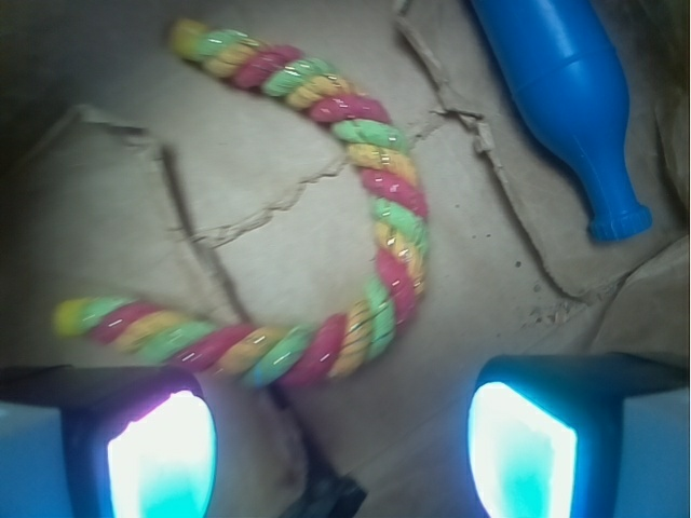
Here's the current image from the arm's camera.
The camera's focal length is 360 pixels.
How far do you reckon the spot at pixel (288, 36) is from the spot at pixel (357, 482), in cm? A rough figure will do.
16 centimeters.
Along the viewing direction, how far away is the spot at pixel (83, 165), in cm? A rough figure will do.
12 centimeters.
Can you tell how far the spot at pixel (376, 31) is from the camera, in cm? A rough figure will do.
13 centimeters.
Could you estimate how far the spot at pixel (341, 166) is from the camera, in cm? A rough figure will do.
13 centimeters.
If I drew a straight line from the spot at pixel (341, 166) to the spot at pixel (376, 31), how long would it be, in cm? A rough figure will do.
5 centimeters.
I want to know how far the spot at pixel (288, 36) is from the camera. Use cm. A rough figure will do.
13 centimeters.
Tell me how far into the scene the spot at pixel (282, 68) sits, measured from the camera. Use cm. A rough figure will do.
12 centimeters.
